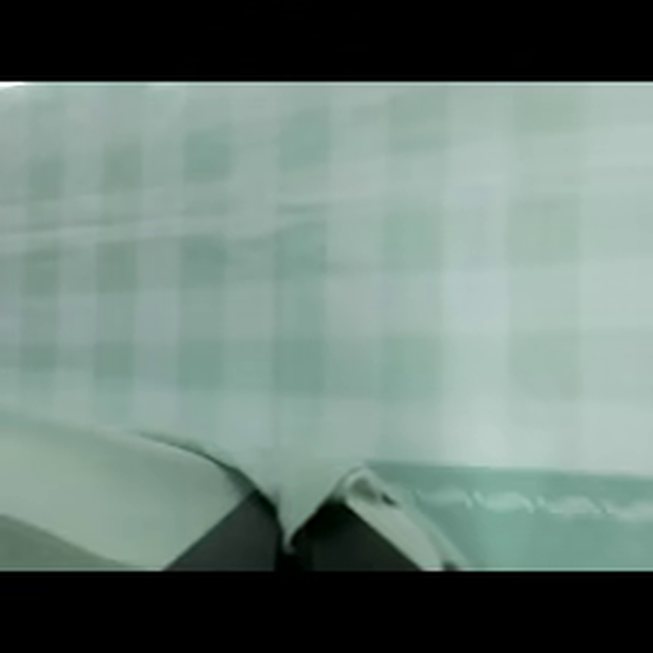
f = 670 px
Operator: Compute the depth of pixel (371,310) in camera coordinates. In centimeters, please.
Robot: 44.4 centimeters
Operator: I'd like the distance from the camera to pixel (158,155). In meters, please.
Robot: 0.515 meters
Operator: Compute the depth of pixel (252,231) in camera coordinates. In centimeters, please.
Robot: 48.0 centimeters
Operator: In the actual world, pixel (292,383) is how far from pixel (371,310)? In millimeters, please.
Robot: 74 millimeters
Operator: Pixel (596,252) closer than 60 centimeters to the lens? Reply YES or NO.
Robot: YES
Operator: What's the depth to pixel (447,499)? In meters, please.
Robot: 0.413 meters
